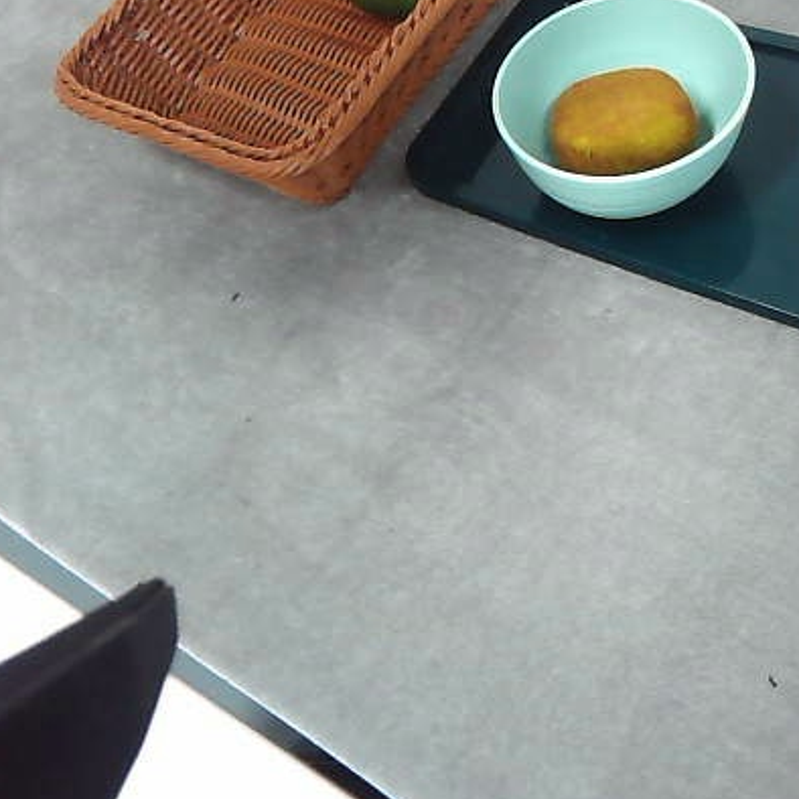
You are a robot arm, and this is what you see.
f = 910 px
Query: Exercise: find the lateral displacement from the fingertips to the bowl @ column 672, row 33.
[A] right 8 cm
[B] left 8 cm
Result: A
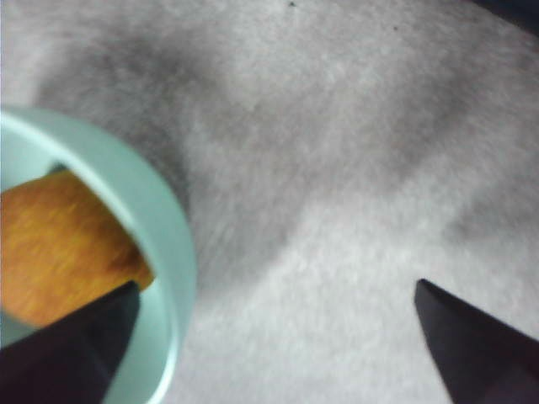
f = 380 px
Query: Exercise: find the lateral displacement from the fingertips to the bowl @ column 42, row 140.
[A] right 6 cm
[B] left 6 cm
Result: B
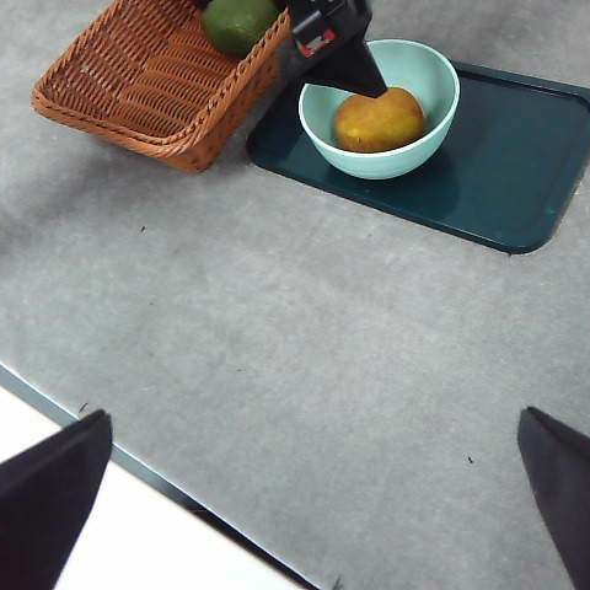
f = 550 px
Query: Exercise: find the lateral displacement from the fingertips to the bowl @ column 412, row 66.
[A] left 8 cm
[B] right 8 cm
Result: B
